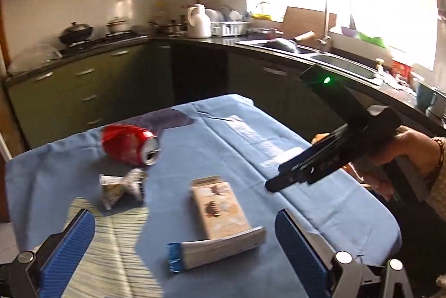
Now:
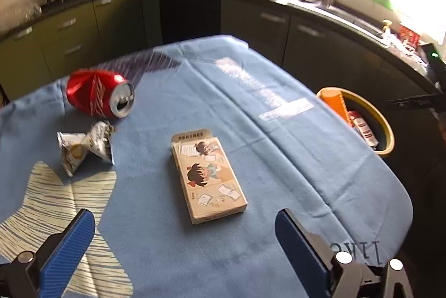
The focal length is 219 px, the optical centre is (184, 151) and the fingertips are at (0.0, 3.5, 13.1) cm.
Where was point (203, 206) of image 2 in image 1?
[217, 231]
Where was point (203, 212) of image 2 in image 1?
[217, 235]
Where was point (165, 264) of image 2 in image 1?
[188, 275]
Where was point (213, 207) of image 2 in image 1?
[224, 232]
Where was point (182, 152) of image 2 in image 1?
[200, 193]
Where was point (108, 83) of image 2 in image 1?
[140, 137]
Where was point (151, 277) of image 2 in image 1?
[177, 285]
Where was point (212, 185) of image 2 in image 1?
[224, 216]
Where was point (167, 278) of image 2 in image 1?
[190, 285]
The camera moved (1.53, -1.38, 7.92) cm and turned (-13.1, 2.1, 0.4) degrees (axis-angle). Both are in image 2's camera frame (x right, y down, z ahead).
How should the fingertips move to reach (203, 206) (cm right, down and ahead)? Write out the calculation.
Same point in image 1: (217, 231)
Lens distortion: too large to triangulate
Estimated depth: about 21.3 cm
Right of the camera: about 1.9 cm
Down from the camera: about 5.5 cm
From the fingertips = (right, down, depth) - fingertips = (1.9, 5.5, 21.3) - (0.0, 3.5, 13.1) = (1.9, 2.0, 8.2) cm
Between the fingers? no
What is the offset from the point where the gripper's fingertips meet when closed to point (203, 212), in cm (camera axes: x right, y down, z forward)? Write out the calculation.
Same point in image 1: (217, 235)
Lens distortion: too large to triangulate
Estimated depth: about 20.9 cm
Right of the camera: about 1.9 cm
Down from the camera: about 6.0 cm
From the fingertips = (right, down, depth) - fingertips = (1.9, 6.0, 20.9) - (0.0, 3.5, 13.1) = (1.9, 2.5, 7.8) cm
Between the fingers? no
